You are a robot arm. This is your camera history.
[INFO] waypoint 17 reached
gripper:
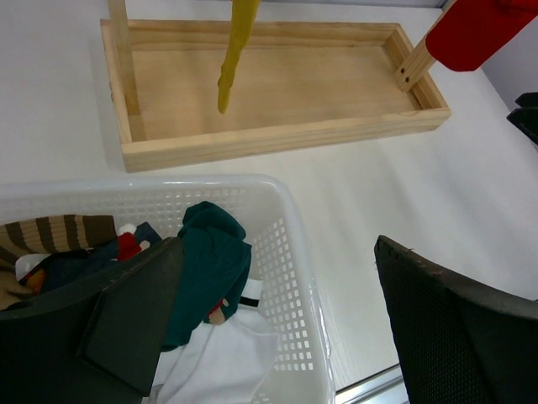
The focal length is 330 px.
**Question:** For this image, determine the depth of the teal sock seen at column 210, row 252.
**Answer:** Around 35.4 cm.

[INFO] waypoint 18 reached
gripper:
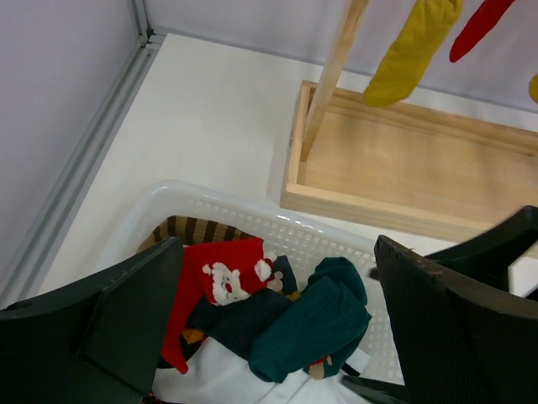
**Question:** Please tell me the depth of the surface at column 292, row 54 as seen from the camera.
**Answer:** Around 71.1 cm.

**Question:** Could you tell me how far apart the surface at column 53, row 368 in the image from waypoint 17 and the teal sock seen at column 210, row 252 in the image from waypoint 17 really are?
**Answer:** Around 28.8 cm.

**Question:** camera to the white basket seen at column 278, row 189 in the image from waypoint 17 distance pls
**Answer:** Around 38.0 cm.

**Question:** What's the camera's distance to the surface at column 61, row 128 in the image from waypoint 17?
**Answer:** Around 45.2 cm.

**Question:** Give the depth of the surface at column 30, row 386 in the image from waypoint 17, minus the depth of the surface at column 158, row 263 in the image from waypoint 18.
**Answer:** -5.8 cm.

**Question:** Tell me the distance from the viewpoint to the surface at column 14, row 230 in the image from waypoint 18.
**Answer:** Around 44.7 cm.

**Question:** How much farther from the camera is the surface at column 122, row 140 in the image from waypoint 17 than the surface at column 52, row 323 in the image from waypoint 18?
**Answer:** 34.7 cm.

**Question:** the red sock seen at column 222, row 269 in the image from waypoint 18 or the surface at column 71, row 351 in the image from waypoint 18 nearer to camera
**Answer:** The surface at column 71, row 351 in the image from waypoint 18.

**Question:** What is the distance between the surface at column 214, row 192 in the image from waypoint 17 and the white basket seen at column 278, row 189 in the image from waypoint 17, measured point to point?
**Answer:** Around 7.2 cm.

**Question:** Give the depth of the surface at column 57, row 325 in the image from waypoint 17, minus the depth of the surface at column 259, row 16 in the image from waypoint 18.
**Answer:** -58.3 cm.

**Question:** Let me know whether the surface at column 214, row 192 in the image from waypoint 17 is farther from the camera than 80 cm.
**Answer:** No.

